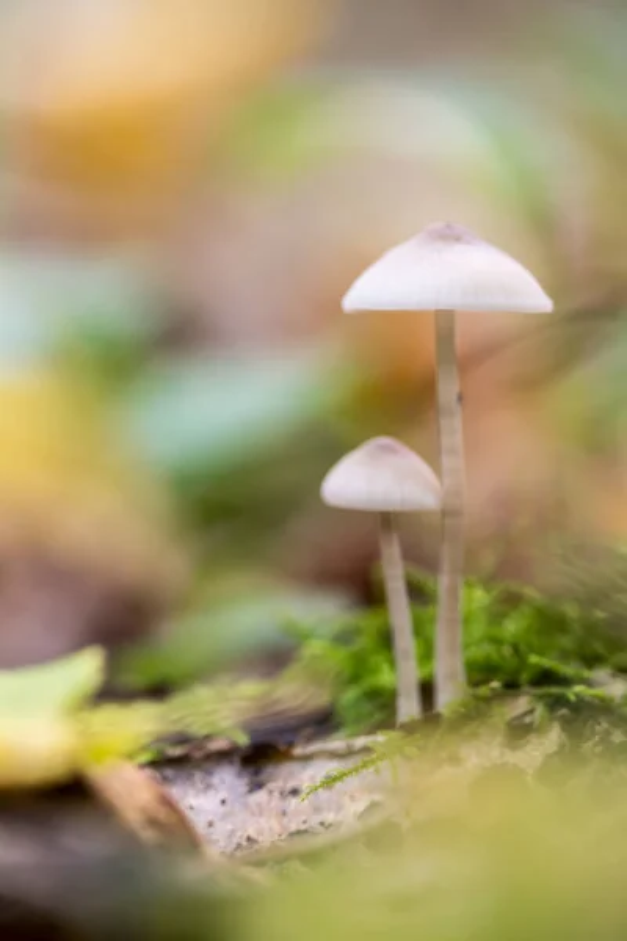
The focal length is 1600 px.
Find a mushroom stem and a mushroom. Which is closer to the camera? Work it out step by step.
Mushroom stem: at (449, 518), depth ≈ 17.9 cm
Mushroom: at (450, 289), depth ≈ 15.9 cm
Depths: 15.9 < 17.9
Answer: mushroom
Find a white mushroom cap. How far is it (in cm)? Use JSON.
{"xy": [447, 278], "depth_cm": 15.9}
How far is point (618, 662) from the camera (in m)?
0.166
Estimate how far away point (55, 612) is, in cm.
23.0
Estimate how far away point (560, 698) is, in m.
0.156
